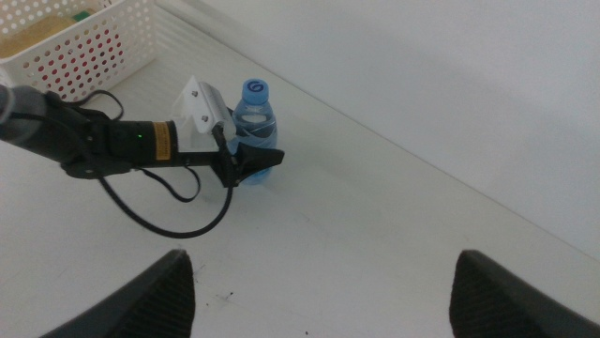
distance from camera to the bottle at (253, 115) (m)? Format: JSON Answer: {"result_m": 0.507}
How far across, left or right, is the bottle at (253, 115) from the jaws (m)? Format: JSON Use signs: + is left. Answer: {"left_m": 0.064}
